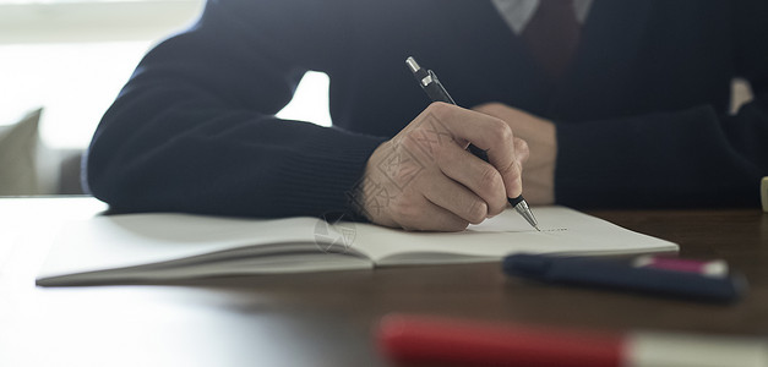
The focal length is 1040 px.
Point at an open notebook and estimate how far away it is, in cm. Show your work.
Pixel: (311, 246)
Edge pixels: (52, 251), (674, 246)
Span in pixels = √((674 − 52)² + (251 − 246)²) = 622 px
Real span ≈ 36.5 cm
Depth = focal length × real span ÷ span in pixels = 1040 × 36.5 ÷ 622 = 61.0 cm
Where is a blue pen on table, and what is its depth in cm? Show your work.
Pixel: (625, 278)
Edge pixels: (505, 263), (745, 290)
Span in pixels = √((745 − 505)² + (290 − 263)²) = 242 px
Real span ≈ 11.6 cm
Depth = focal length × real span ÷ span in pixels = 1040 × 11.6 ÷ 242 = 49.9 cm
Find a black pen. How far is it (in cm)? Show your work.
Pixel: (445, 97)
Edge pixels: (409, 56), (538, 229)
Span in pixels = √((538 − 409)² + (229 − 56)²) = 216 px
Real span ≈ 15.1 cm
Depth = focal length × real span ÷ span in pixels = 1040 × 15.1 ÷ 216 = 72.7 cm
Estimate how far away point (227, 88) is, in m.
0.93
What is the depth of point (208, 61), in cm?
92.9
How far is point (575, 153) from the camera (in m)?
0.84
